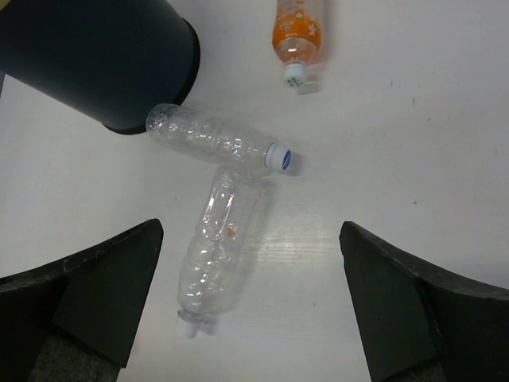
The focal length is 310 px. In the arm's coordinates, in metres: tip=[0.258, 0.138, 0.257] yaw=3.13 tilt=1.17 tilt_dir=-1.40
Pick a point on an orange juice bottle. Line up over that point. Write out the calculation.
Orange juice bottle: at (297, 28)
Going straight down, the gripper lands at: (339, 254)
Offset right in the picture: about -0.023 m
Offset up in the picture: about 0.268 m
Picture right, in the arm's axes = (cos(yaw), sin(yaw)) = (cos(3.13), sin(3.13)) = (-1.000, 0.012)
Picture up, in the arm's axes = (-sin(yaw), cos(yaw)) = (-0.012, -1.000)
Move = offset right * picture right + offset up * picture up = -0.023 * (-1.000, 0.012) + 0.268 * (-0.012, -1.000) = (0.020, -0.268) m
New position = tip + move = (0.258, 0.138) + (0.020, -0.268) = (0.278, -0.130) m
Distance to move = sqrt(0.020^2 + (-0.268)^2) = 0.269 m
Lined up before moving (within 0.02 m)? 0.269 >= 0.02, so no
